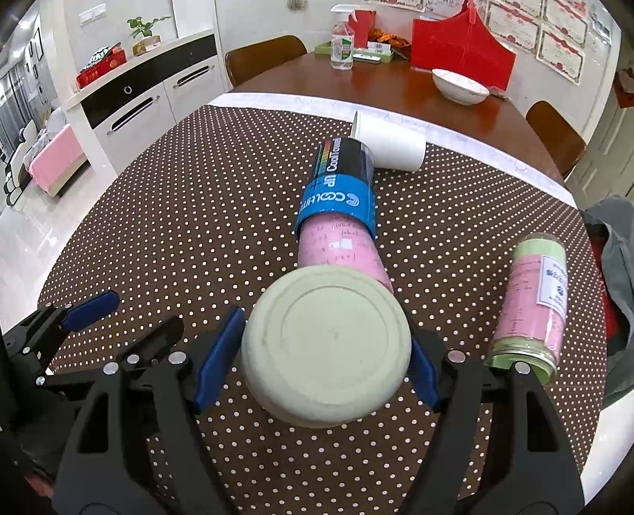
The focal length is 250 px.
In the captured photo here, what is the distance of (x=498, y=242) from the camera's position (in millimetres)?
235

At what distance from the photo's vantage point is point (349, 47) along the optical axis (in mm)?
514

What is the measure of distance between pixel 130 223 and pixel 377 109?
17.90 inches

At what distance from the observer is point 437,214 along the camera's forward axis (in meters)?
0.259

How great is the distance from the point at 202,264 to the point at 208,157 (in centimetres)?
18.7

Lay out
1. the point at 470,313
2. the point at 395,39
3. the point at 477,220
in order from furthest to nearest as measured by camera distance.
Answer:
the point at 395,39, the point at 477,220, the point at 470,313

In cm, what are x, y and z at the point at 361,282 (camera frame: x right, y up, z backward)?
(1.7, -1.0, -9.4)

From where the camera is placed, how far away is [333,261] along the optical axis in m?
0.160

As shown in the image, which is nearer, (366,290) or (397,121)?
(366,290)

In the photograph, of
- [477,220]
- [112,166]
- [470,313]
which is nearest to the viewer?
[470,313]

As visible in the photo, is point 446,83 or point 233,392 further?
point 446,83

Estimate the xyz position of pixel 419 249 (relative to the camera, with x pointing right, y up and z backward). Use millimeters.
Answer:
(102, 7, -233)

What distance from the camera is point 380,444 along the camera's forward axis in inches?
5.65

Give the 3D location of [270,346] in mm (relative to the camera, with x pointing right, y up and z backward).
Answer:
(-16, -30, -80)

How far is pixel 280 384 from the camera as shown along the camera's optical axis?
75 millimetres

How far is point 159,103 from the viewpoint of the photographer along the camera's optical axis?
2.808 ft

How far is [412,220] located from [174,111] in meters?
1.325

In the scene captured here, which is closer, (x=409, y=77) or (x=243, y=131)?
(x=243, y=131)

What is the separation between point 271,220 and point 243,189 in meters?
0.064

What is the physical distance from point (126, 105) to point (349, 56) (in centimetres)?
96.2

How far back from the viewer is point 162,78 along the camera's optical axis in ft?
2.607

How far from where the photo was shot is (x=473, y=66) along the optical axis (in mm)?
575

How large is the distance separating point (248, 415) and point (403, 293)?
166 mm
